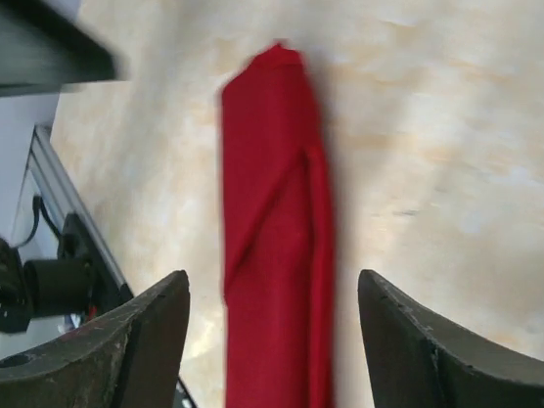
**From where this photo was taken, how far away is the red cloth near (274, 165)? A rough figure will do. Answer in a sentence.**
The image puts the red cloth near (274, 165) at a depth of 9 in.

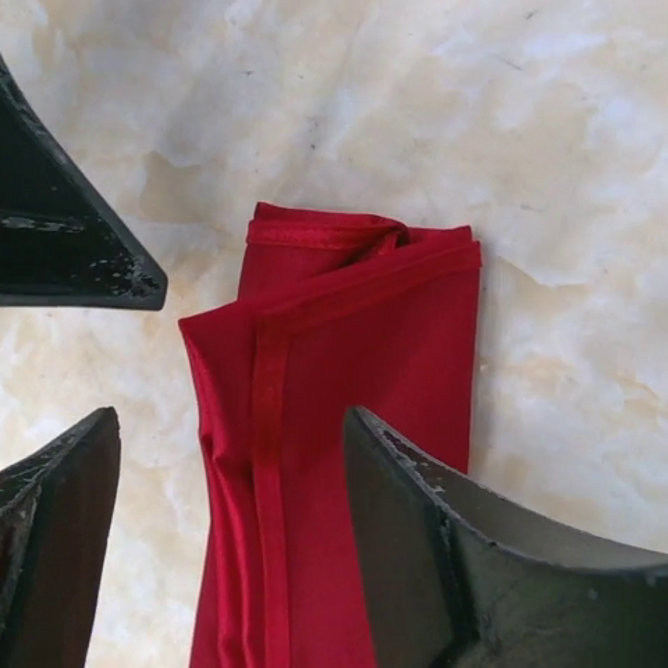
**From where this photo was taken, how far away is the red cloth near (343, 333)? A rough figure will do. Answer in a sentence.**
The image puts the red cloth near (343, 333) at a depth of 7 in.

